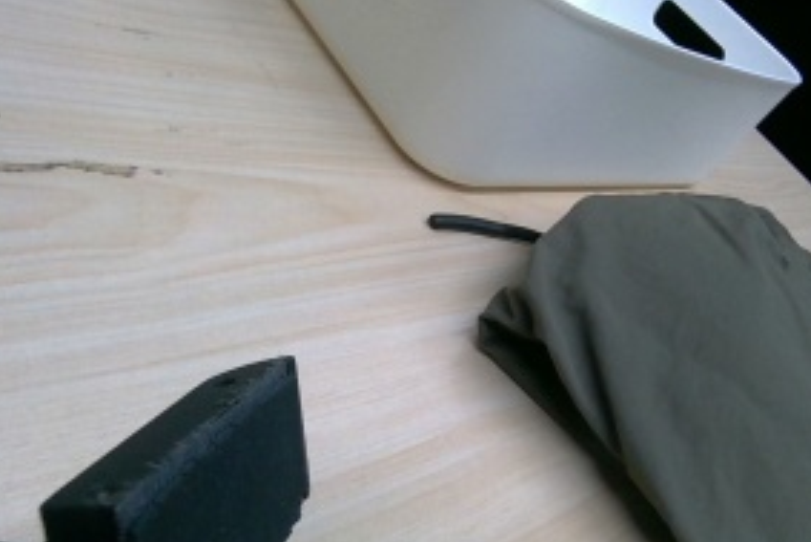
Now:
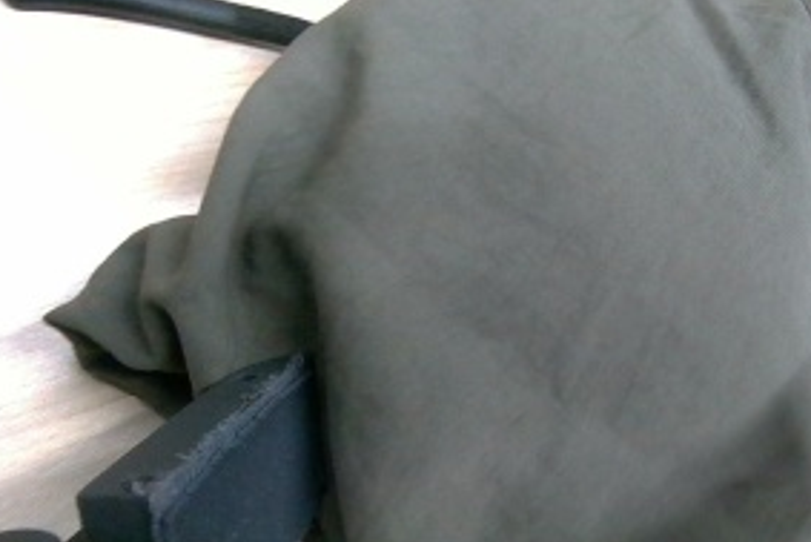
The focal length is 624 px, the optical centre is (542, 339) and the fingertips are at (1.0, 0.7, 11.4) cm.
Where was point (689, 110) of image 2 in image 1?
[708, 253]
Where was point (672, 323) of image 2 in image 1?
[714, 324]
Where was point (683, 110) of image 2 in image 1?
[706, 253]
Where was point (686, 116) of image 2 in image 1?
[707, 255]
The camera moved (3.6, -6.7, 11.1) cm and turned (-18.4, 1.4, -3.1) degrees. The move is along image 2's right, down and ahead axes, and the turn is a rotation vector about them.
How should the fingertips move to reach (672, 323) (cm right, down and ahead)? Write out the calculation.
In image 1: (714, 324)
Lens distortion: small
Corrected for the turn = (714, 324) rotated by (18.4, -1.4, 3.1) degrees = (714, 125)
Disparity in y = 125 - 323 = -198 px
Pixels from centre = 125 - 339 = -214 px
Depth = (focal length * move down - pixels from centre * move ahead) / disparity = (624 * (-6.7) - (-214) * 11.1) / (-198) = (-4180.8 - (-2375.4)) / (-198) = -1805.4 / (-198) = 9.1 cm
Right of the camera = (x - centre x) * depth / focal length = (672 - 542) * 9.1 / 624 = 1.9 cm
Down from the camera = (y - centre y) * depth / focal length = (323 - 339) * 9.1 / 624 = -0.2 cm
From the fingertips = (right, down, depth) - fingertips = (1.9, -0.2, 9.1) - (1.0, 0.7, 11.4) = (0.9, -0.9, -2.3) cm
Between the fingers? maybe
